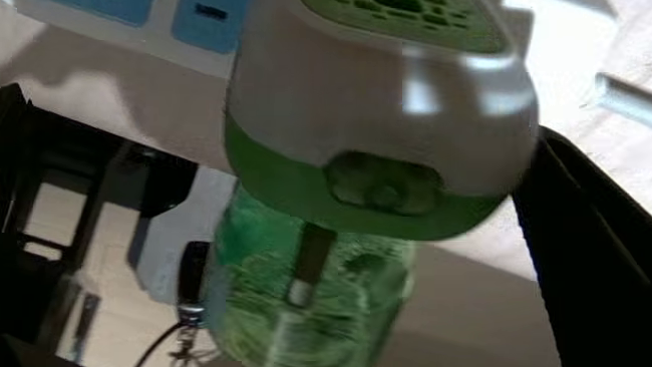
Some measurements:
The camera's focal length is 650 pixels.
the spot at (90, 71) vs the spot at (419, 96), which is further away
the spot at (90, 71)
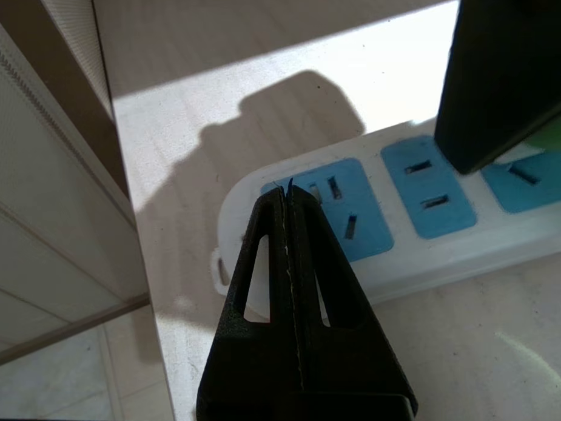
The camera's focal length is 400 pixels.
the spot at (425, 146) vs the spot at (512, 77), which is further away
the spot at (425, 146)
